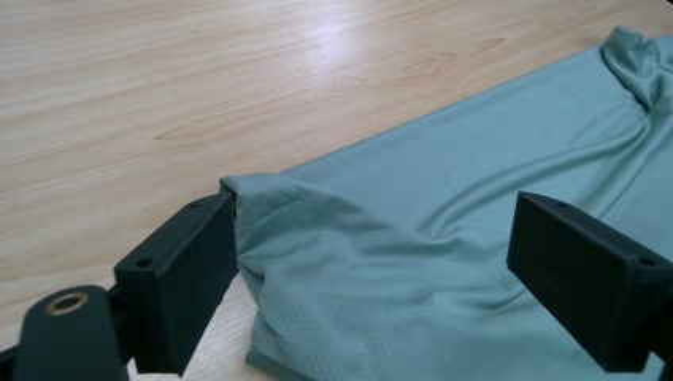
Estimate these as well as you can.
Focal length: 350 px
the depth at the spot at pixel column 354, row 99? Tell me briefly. Roughly 10.1 in.
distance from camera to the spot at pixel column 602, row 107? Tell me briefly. It's about 12.0 in away.
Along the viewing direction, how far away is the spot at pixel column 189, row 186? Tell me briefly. Depth: 7.8 in.
